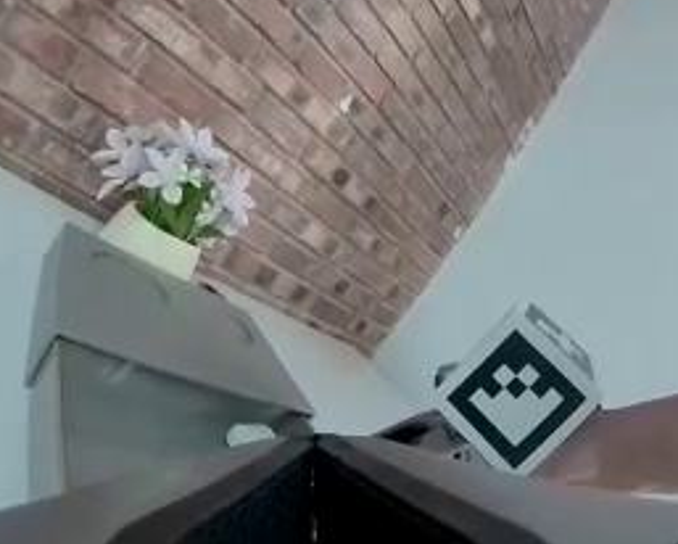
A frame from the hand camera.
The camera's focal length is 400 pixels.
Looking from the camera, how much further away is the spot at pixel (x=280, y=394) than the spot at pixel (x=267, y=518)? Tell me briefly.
263 mm, approximately.
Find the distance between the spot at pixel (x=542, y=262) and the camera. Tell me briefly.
923 mm.
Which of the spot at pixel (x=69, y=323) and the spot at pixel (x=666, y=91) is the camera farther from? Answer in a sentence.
The spot at pixel (x=666, y=91) is deeper.
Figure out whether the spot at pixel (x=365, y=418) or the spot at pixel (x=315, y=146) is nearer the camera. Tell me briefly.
The spot at pixel (x=365, y=418), it seems.
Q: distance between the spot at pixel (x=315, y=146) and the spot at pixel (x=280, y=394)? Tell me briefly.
approx 477 mm
